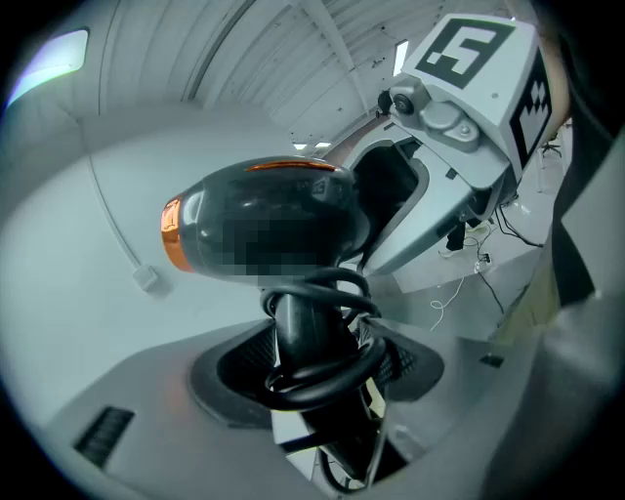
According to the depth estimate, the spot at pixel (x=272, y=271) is 10 centimetres from the camera.
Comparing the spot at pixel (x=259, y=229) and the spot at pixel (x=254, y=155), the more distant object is the spot at pixel (x=254, y=155).
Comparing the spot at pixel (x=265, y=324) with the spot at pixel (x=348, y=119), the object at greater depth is the spot at pixel (x=348, y=119).
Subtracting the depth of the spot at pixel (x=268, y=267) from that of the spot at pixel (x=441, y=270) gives 129 centimetres.
